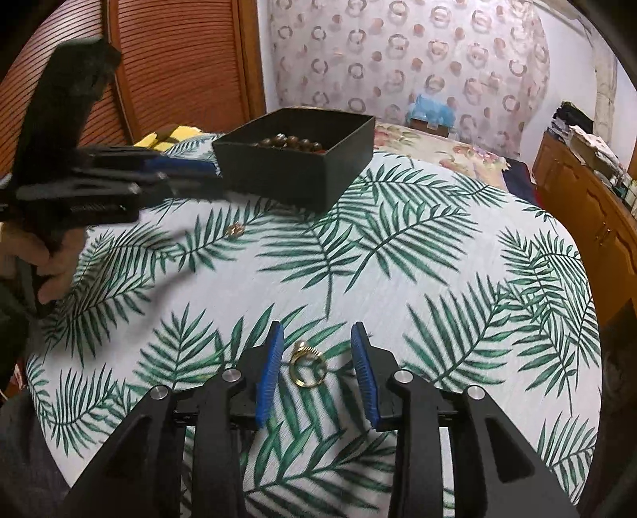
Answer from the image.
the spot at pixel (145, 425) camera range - 5 centimeters.
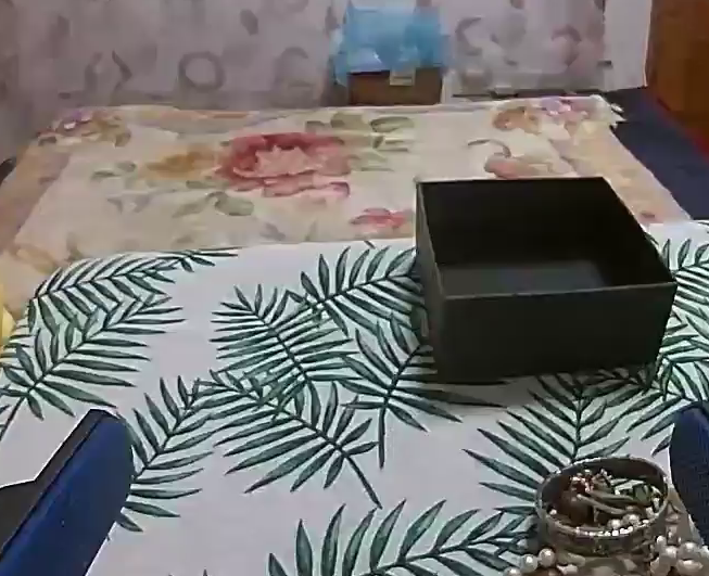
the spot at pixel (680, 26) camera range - 195 centimeters.
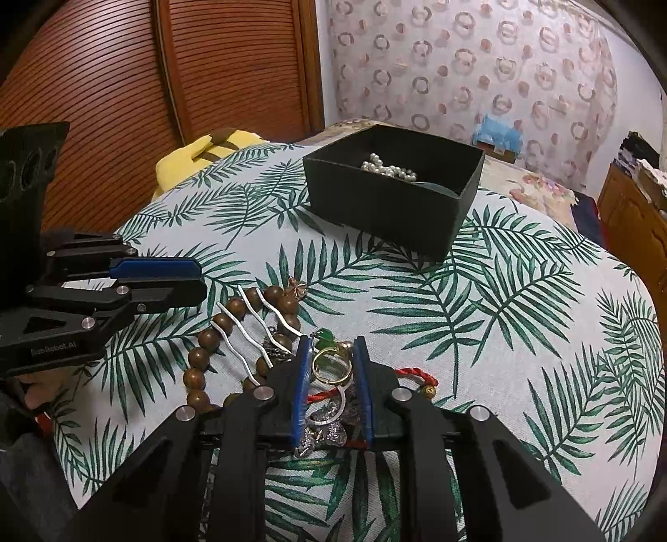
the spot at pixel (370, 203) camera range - 18 centimeters.
